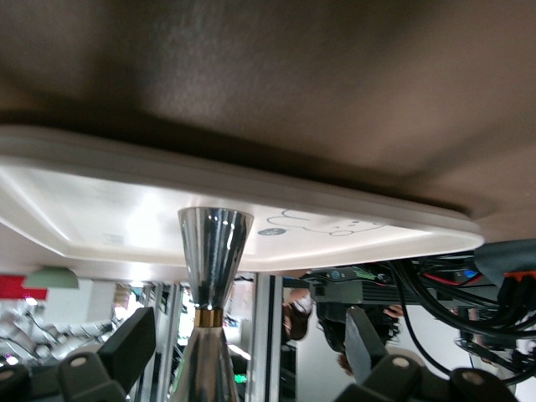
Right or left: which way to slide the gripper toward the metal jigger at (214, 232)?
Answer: left
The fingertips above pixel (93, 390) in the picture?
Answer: yes
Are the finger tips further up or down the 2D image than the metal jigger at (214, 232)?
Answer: down
